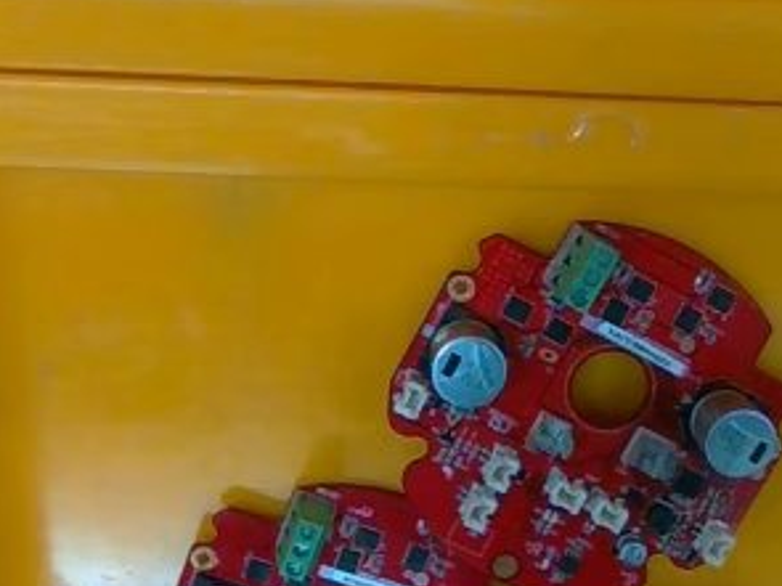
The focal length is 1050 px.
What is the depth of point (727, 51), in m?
0.16
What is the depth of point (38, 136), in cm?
16.3
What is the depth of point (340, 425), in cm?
25.3
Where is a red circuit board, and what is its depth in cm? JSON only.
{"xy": [528, 489], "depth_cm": 24.4}
